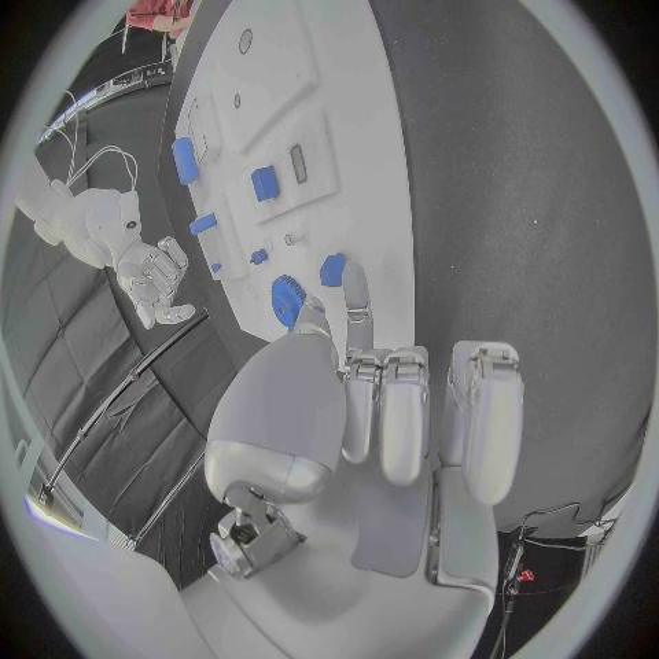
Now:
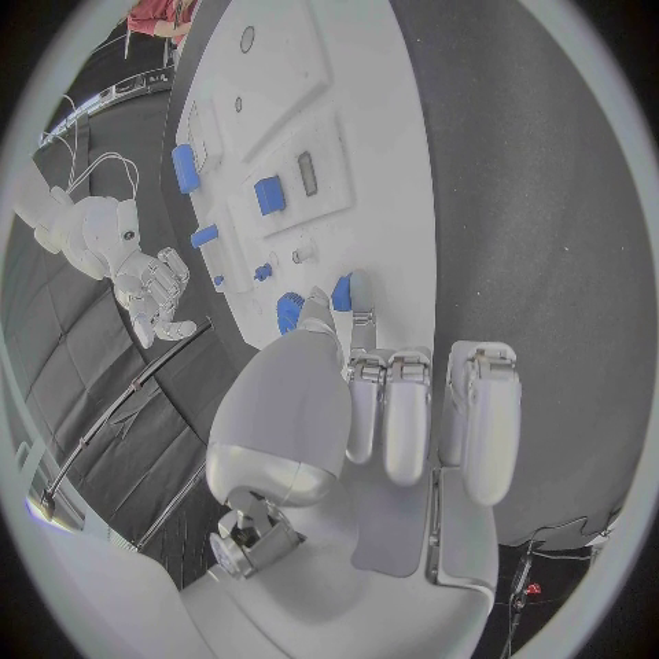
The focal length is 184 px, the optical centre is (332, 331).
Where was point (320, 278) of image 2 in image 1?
[311, 258]
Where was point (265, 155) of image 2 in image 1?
[261, 148]
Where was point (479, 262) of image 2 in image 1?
[452, 238]
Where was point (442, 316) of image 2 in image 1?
[421, 290]
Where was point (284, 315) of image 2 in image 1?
[278, 296]
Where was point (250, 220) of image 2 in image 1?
[246, 208]
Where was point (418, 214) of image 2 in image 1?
[395, 197]
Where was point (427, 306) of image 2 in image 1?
[407, 281]
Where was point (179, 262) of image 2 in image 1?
[178, 251]
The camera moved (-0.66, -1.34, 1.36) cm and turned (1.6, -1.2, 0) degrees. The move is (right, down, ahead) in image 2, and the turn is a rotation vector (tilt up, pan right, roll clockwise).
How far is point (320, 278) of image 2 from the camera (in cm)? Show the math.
Same point in image 1: (311, 258)
Lens distortion: too large to triangulate
Estimated depth ≈ 16.6 cm
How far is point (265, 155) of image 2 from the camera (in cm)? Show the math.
Same point in image 1: (261, 148)
Lens distortion: too large to triangulate
Estimated depth ≈ 13.2 cm
